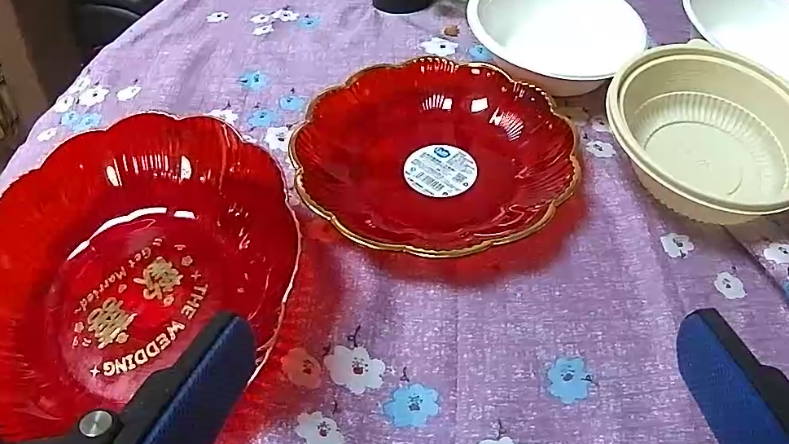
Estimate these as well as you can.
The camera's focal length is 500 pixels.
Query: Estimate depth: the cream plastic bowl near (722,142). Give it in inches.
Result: The z-distance from the camera to the cream plastic bowl near (722,142) is 12.9 inches.
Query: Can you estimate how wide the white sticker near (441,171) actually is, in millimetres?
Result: Width-wise, the white sticker near (441,171) comes in at 44 millimetres.
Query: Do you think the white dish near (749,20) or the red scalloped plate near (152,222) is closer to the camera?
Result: Of the white dish near (749,20) and the red scalloped plate near (152,222), nearest the camera position is the red scalloped plate.
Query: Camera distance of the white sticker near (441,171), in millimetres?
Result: Looking through the camera, the white sticker near (441,171) is about 305 millimetres away.
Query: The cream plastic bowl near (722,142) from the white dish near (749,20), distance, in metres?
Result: Measured point to point, the cream plastic bowl near (722,142) and the white dish near (749,20) are 0.178 metres apart.
